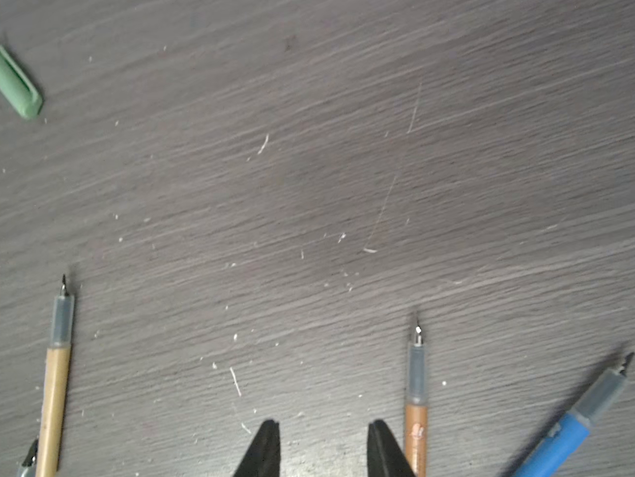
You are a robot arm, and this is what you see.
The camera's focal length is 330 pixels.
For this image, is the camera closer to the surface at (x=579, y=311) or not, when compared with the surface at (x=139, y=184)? Yes
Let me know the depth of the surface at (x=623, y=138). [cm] About 17.5 centimetres
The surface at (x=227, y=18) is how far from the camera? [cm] About 21.7 centimetres
